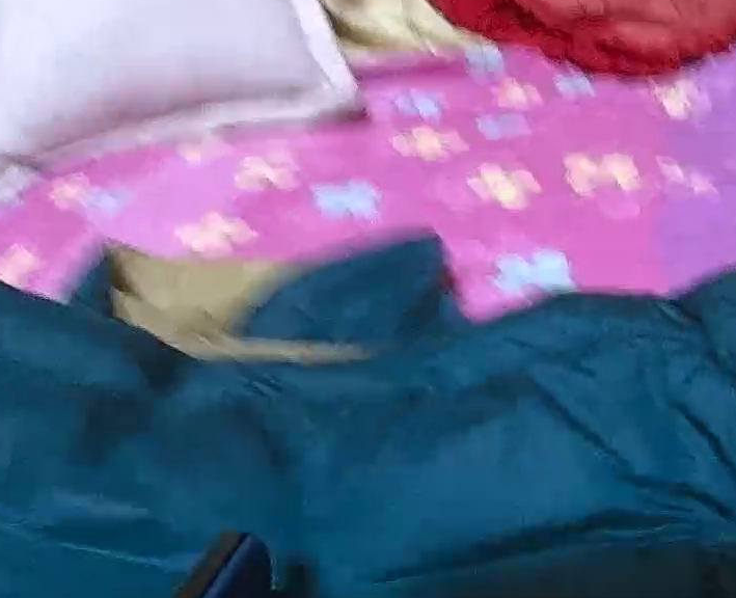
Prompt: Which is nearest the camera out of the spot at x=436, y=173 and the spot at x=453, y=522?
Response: The spot at x=453, y=522

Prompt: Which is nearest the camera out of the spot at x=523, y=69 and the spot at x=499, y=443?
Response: The spot at x=499, y=443

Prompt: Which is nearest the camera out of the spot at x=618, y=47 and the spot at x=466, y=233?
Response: The spot at x=466, y=233

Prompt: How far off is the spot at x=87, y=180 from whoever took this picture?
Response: 49.2 centimetres

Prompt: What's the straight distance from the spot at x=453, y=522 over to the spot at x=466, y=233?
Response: 21.8 centimetres

